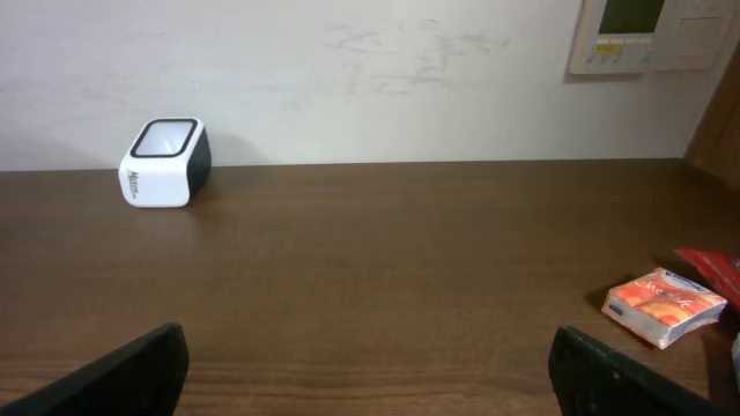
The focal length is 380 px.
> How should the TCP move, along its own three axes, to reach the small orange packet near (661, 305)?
0.241 meters to the right, 0.129 meters down and 0.174 meters forward
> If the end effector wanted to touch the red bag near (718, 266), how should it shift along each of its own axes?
0.321 meters to the right, 0.120 meters down and 0.218 meters forward
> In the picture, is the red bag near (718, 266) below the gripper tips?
No
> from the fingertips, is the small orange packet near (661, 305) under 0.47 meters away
Yes
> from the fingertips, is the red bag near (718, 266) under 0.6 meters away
Yes
